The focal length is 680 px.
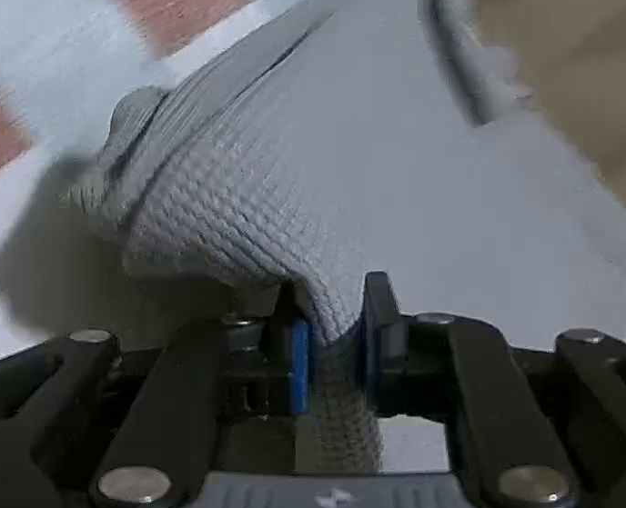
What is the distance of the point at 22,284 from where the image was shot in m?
0.167

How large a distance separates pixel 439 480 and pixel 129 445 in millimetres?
34

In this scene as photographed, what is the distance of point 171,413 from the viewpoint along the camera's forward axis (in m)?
0.080

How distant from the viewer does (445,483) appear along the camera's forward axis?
0.068 m

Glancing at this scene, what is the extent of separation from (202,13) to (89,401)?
0.201 metres

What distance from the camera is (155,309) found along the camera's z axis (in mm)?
189

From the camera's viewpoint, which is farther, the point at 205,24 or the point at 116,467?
the point at 205,24

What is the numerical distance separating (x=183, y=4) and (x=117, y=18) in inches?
1.34

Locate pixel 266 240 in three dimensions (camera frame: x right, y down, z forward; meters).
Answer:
(-0.009, -0.003, 0.134)

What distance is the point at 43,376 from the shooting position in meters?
0.088

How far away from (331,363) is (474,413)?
0.173 feet

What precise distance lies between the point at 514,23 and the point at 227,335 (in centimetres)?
39.3

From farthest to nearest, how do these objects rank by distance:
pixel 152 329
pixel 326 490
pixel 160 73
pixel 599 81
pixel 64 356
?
pixel 599 81, pixel 160 73, pixel 152 329, pixel 64 356, pixel 326 490

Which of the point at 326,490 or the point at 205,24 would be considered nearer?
the point at 326,490

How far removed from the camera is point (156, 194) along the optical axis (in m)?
0.134

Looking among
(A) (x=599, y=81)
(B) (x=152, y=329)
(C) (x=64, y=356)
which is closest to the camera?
(C) (x=64, y=356)

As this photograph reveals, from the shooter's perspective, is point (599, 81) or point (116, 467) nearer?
point (116, 467)

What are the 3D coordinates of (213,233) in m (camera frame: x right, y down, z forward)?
(-0.020, -0.004, 0.133)

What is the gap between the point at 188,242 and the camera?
0.133 meters

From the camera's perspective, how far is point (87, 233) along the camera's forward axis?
0.186 m

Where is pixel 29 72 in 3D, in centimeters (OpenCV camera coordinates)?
(-8.6, -5.2, 18.6)

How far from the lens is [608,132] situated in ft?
1.452

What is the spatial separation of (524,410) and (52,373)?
0.061 m
